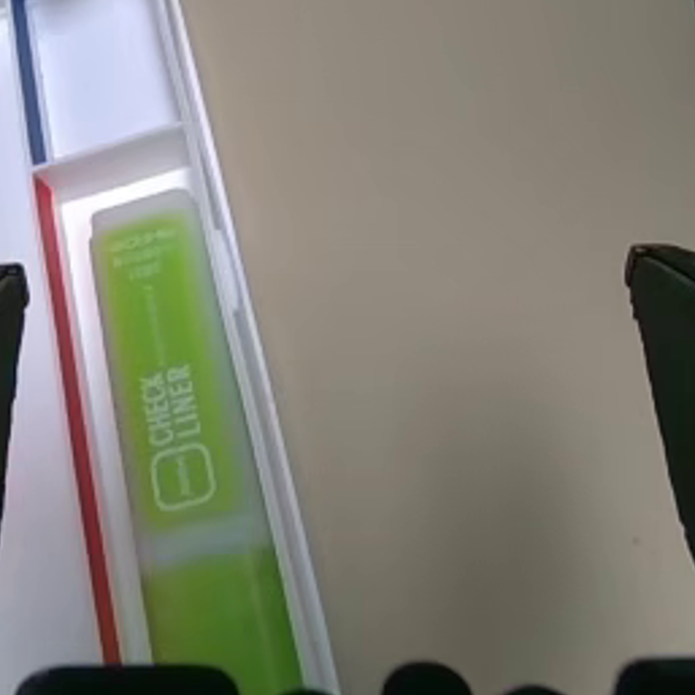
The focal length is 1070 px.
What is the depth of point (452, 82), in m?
0.244
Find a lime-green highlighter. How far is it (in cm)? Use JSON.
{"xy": [204, 542], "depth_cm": 20.1}
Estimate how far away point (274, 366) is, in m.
0.223
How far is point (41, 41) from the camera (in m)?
0.266
